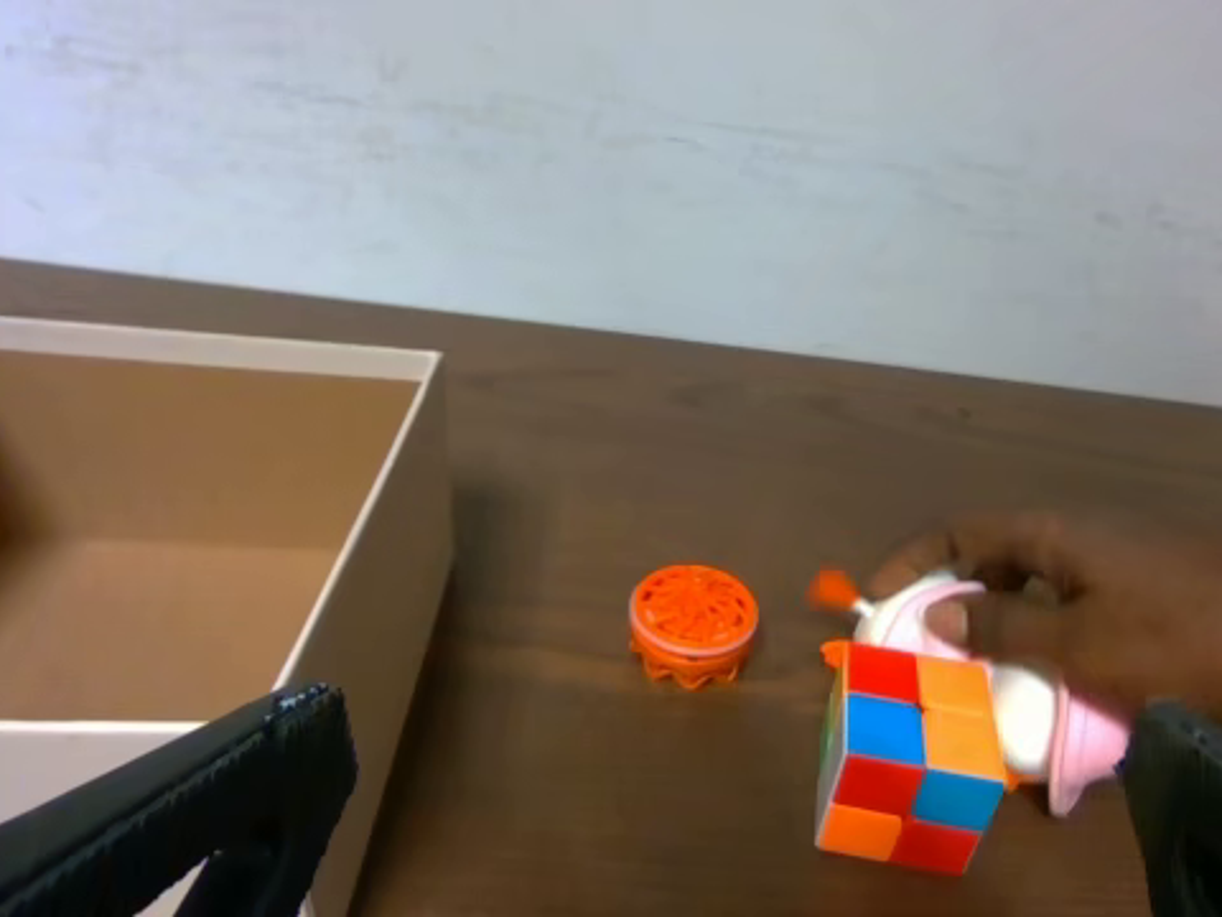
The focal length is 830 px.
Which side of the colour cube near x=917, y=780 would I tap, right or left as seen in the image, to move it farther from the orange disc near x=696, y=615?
left
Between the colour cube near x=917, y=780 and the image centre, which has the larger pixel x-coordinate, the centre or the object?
the object
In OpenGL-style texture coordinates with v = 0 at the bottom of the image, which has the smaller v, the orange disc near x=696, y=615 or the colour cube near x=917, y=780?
the colour cube
